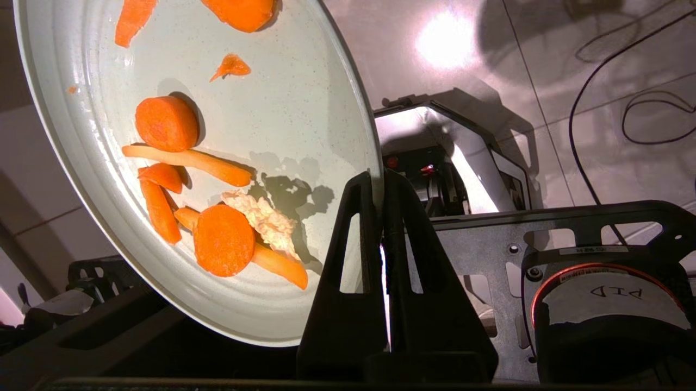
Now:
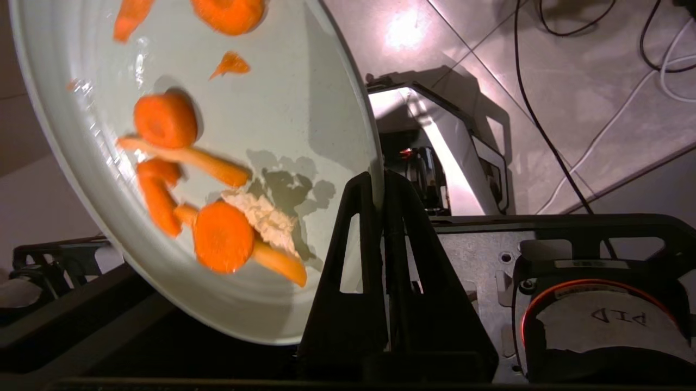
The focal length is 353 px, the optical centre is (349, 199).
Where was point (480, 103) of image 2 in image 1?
[498, 120]
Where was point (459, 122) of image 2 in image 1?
[477, 137]
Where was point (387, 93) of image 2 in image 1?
[406, 112]
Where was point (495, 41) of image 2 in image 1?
[509, 59]
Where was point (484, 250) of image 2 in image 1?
[492, 243]
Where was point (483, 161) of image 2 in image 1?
[504, 174]
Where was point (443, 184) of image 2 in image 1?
[465, 199]
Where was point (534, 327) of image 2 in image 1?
[541, 310]
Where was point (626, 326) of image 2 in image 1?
[622, 299]
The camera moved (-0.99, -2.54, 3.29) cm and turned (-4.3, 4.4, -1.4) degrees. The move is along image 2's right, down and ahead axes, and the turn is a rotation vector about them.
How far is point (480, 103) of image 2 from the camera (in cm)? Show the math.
In image 1: (498, 120)
Lens distortion: small
Corrected for the turn = (498, 120) rotated by (4.3, -4.4, 1.4) degrees = (472, 98)
Shift in x = 472 - 480 = -8 px, too small to triangulate
Estimated depth ~ 93.0 cm
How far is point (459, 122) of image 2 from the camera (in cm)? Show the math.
In image 1: (477, 137)
Lens distortion: small
Corrected for the turn = (477, 137) rotated by (4.3, -4.4, 1.4) degrees = (451, 114)
Shift in x = 451 - 459 = -8 px, too small to triangulate
Estimated depth ~ 76.4 cm
